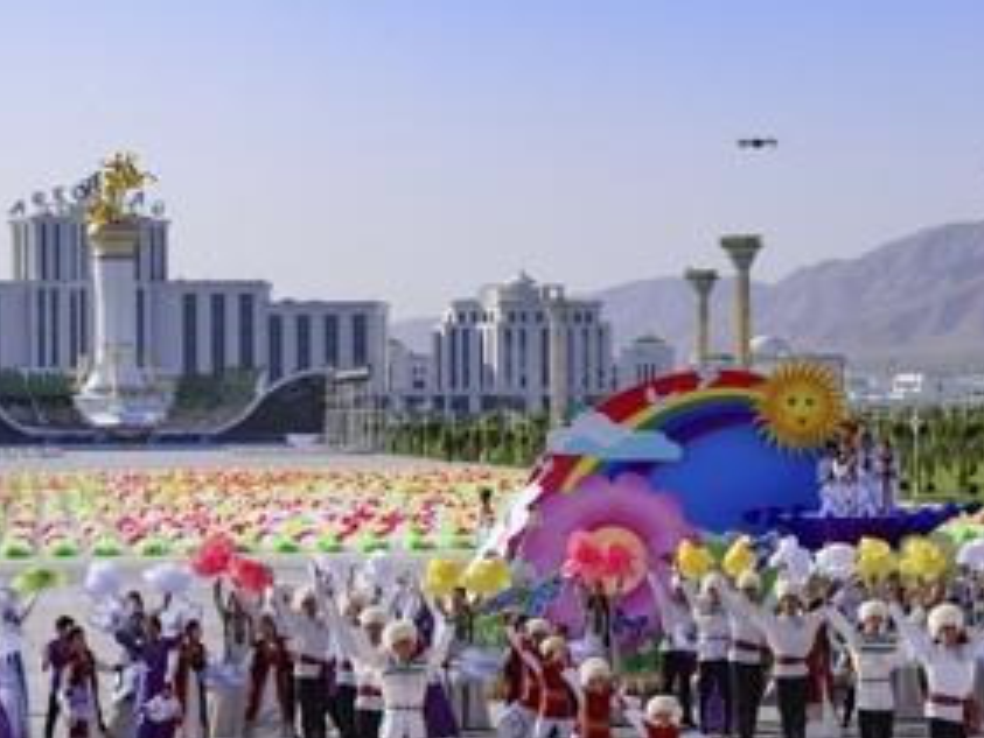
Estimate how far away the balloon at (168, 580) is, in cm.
1848.4
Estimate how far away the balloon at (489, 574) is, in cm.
1817.2
